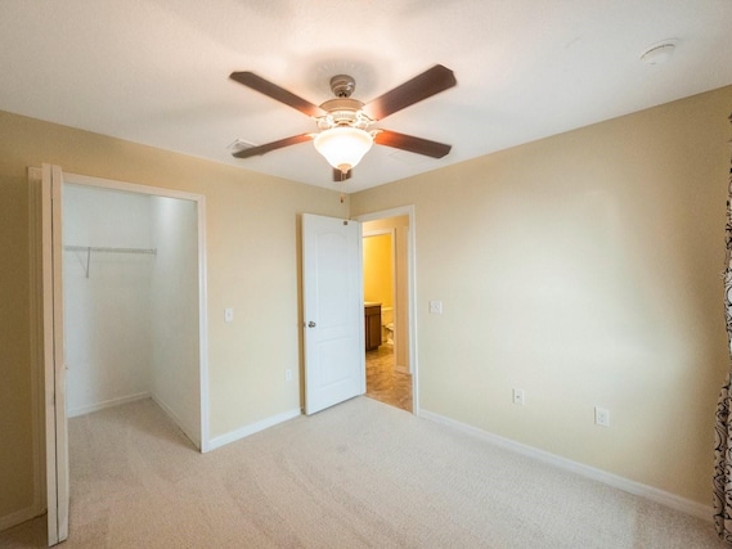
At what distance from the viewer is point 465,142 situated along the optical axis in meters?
2.36

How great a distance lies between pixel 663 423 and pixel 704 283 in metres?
0.88

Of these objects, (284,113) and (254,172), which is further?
(254,172)

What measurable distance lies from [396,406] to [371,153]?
2621 mm

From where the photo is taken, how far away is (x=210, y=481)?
213 cm

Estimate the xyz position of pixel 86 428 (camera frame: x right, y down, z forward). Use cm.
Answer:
(-269, 148, 286)

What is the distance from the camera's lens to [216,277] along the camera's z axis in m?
2.61

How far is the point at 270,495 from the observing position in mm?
2002

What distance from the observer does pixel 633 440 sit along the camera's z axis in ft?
6.72

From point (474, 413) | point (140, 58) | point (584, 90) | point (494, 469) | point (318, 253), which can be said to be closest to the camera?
point (140, 58)

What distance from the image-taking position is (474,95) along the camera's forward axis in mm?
1737

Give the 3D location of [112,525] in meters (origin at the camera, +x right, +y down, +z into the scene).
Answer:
(-1.49, 1.47, 1.76)

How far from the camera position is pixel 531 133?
2.25 metres

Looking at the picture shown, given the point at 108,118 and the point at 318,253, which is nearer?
the point at 108,118

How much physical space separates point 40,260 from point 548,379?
353 cm

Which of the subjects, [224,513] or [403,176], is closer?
[224,513]

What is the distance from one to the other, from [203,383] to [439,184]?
8.96ft

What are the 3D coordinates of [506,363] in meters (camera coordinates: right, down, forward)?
(1.15, 0.73, 2.58)

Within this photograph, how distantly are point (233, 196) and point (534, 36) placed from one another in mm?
2382

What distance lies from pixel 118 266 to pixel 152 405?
5.41 ft

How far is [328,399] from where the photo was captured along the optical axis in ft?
10.9

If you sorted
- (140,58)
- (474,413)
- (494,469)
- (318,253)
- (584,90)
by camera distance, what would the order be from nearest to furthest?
(140,58) < (584,90) < (494,469) < (474,413) < (318,253)

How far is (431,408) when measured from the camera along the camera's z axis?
3069 mm
